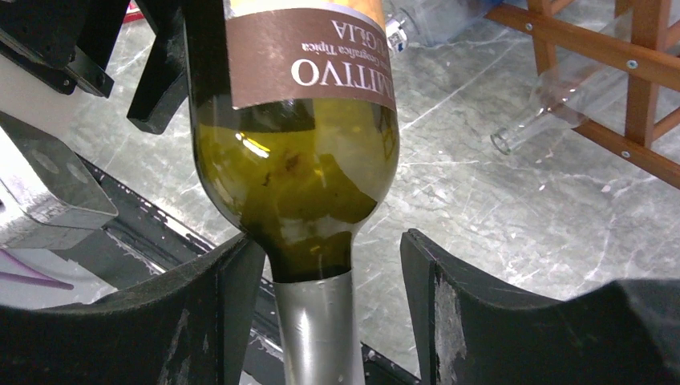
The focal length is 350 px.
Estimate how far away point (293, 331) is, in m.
0.116
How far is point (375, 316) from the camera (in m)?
0.431
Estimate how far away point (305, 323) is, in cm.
11.5
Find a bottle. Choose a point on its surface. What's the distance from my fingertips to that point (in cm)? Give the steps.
Where the fingertips would meet: pixel (332, 234), depth ~ 14.9 cm
Bottle: pixel (296, 130), depth ~ 10.1 cm
Ahead = object depth - fingertip depth = 10.1 - 14.9 = -4.8 cm
Right of the fingertips ~ -0.9 cm
Down from the fingertips ~ -3.6 cm
Distance = sqrt(ahead**2 + right**2 + down**2) = sqrt((-4.8)**2 + (-0.9)**2 + (-3.6)**2) = 6.1 cm
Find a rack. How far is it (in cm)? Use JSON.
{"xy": [638, 56], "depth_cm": 25.7}
